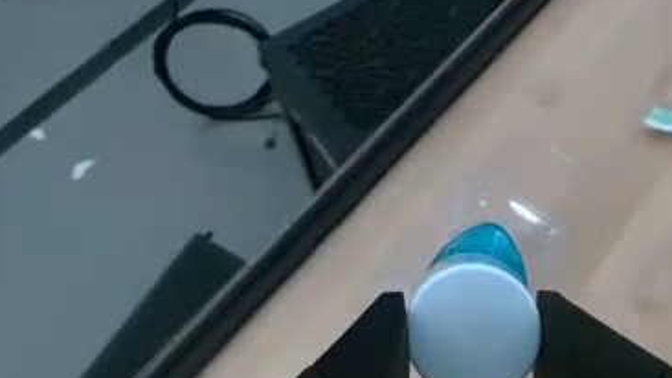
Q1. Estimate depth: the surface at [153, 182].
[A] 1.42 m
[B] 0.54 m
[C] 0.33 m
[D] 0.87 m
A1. A

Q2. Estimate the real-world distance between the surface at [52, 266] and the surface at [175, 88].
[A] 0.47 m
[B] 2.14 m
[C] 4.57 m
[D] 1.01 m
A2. A

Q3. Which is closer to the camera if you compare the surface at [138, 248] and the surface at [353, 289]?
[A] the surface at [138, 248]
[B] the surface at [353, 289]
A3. B

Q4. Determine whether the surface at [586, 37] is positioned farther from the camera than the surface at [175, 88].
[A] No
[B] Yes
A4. A

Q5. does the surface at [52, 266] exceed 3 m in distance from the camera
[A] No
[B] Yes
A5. A

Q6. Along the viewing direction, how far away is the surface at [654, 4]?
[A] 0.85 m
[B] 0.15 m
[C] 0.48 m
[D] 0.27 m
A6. C

